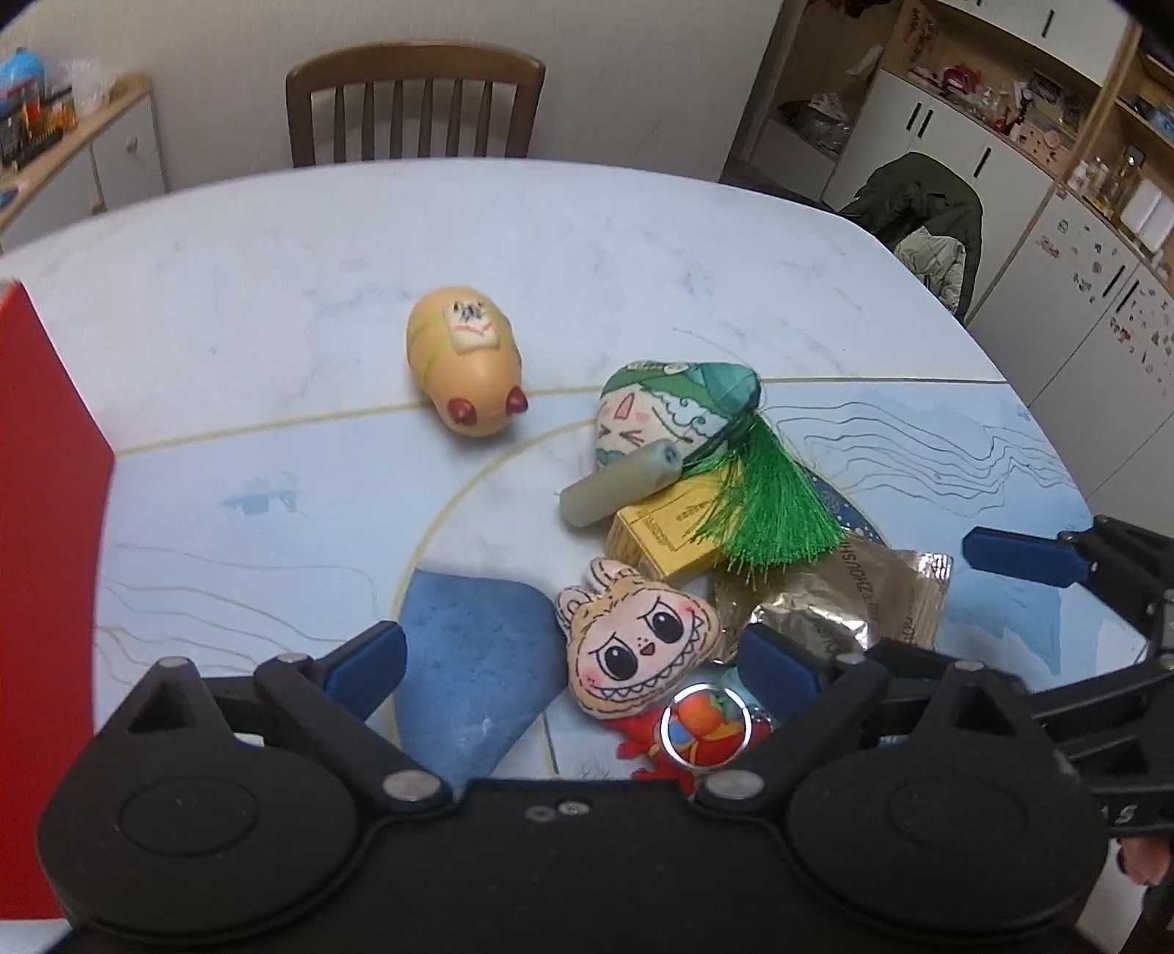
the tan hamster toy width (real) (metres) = 0.045
